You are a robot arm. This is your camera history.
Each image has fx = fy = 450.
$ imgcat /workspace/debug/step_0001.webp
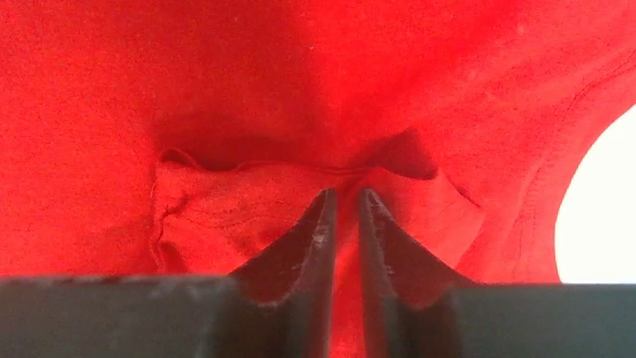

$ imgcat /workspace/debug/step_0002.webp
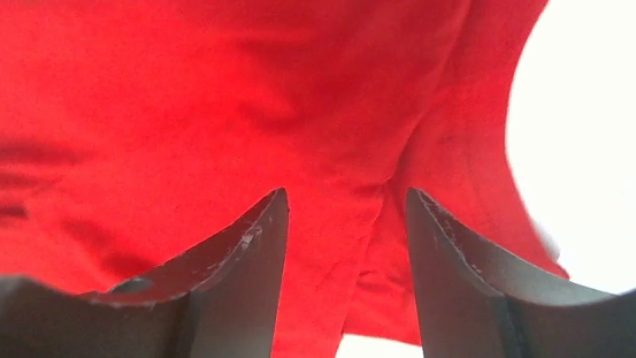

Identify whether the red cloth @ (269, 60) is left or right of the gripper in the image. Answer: left
